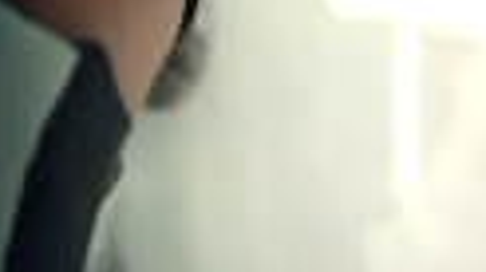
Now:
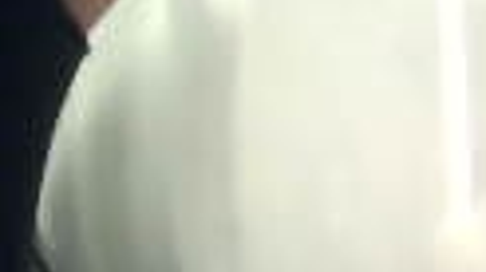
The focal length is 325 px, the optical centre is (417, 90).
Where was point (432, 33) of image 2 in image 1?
out of view
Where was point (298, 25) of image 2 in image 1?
out of view
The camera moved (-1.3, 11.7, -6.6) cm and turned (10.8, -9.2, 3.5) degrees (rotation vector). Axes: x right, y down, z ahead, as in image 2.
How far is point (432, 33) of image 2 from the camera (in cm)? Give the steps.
Same point in image 1: out of view, so can't triangulate
Depth by eye ~ 14.9 cm
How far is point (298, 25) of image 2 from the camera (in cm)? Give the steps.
Same point in image 1: out of view, so can't triangulate
Depth by eye ~ 14.0 cm
